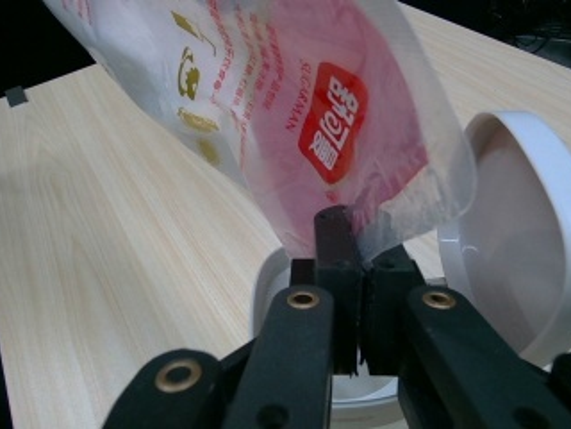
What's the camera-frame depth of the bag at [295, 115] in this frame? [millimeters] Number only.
122
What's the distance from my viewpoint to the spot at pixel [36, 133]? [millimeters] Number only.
462
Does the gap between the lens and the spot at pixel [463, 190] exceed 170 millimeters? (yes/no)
no
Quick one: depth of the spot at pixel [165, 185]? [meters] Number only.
0.377
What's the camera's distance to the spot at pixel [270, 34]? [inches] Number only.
4.3
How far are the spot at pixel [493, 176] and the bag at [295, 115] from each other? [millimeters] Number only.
72
